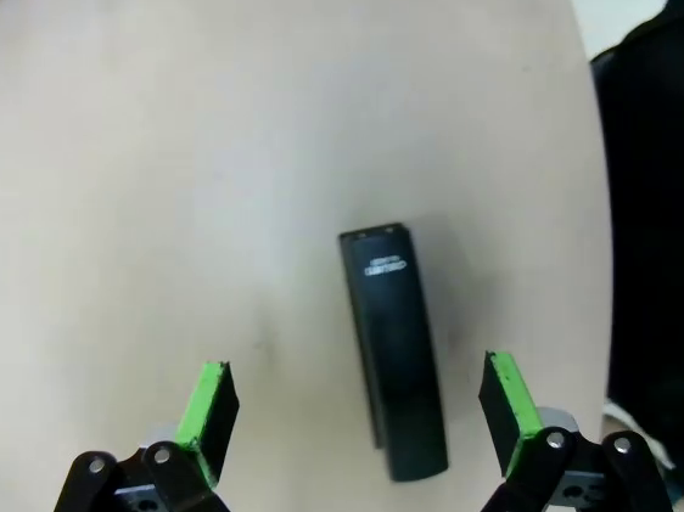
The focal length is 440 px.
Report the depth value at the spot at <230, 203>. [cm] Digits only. 21.2
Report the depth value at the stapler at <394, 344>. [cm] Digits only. 18.0
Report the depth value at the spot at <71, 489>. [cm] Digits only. 8.0
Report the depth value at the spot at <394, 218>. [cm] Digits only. 21.8
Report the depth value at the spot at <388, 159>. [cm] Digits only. 21.5
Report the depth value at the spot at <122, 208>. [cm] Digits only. 20.9
